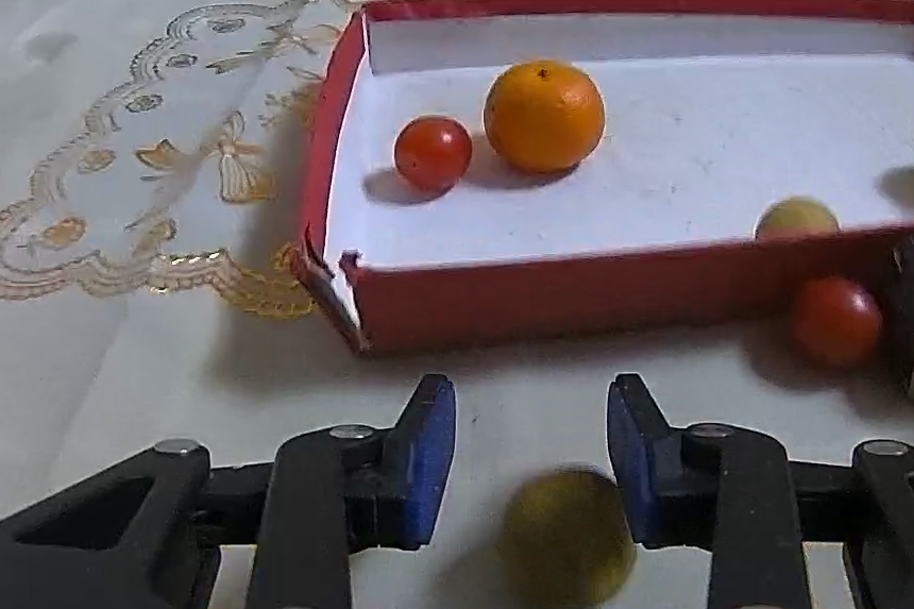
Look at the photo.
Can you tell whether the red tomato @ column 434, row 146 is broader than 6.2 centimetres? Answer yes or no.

No.

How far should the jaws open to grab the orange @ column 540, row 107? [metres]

About 0.042 metres.

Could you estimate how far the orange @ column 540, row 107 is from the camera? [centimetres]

About 27.3 centimetres.

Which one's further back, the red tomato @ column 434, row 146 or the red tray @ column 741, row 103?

The red tray.

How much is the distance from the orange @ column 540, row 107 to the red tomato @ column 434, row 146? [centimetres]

About 3.9 centimetres.

